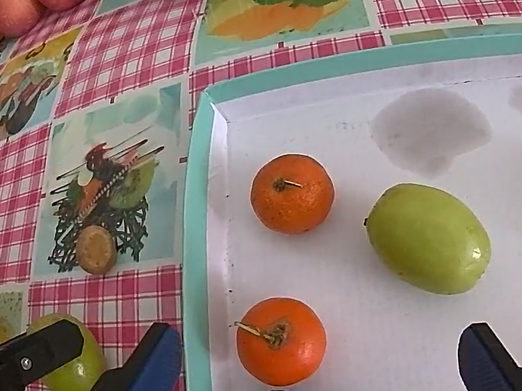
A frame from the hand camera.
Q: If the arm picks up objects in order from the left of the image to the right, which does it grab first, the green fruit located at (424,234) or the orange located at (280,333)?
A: the orange
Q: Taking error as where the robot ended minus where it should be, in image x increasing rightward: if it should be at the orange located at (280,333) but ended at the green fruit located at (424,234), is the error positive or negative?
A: positive
